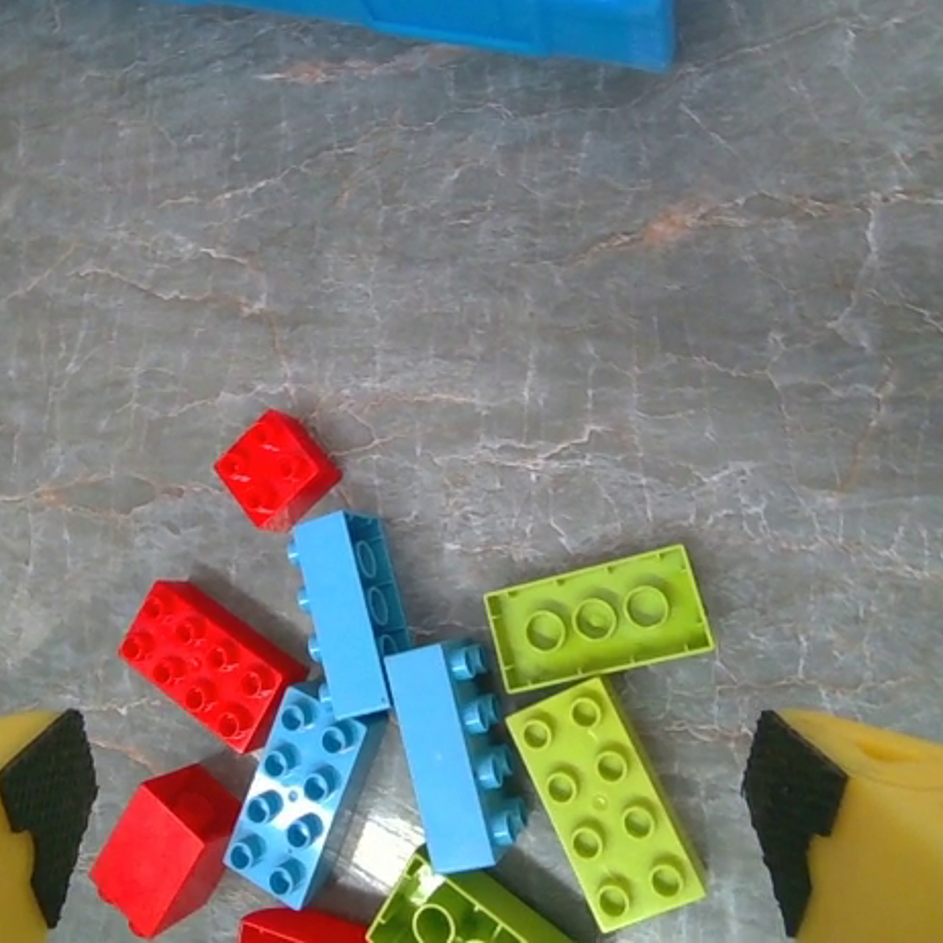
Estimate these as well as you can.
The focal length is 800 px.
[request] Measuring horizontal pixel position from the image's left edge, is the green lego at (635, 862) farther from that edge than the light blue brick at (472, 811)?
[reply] Yes.
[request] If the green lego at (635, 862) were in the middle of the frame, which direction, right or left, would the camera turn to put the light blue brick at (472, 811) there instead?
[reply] Left.
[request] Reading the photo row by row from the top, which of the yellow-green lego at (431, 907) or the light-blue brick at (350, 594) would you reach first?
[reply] The light-blue brick.
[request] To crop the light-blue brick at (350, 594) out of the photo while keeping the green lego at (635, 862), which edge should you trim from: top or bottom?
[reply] Top.
